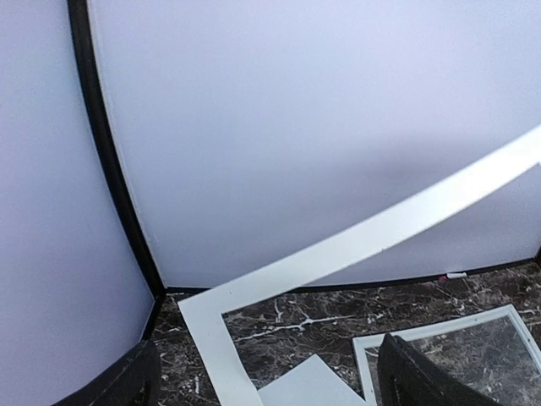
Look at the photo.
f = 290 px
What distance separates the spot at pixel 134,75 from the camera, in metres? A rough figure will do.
It's about 0.47 metres away.
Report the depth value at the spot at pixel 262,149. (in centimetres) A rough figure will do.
Roughly 54 centimetres from the viewpoint.
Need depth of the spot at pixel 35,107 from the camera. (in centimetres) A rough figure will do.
34 centimetres or so.
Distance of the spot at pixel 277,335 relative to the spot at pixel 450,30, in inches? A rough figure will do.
They're about 27 inches apart.
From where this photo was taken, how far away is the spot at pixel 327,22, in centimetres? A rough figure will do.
It's 41 centimetres away.
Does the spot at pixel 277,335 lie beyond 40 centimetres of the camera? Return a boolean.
true
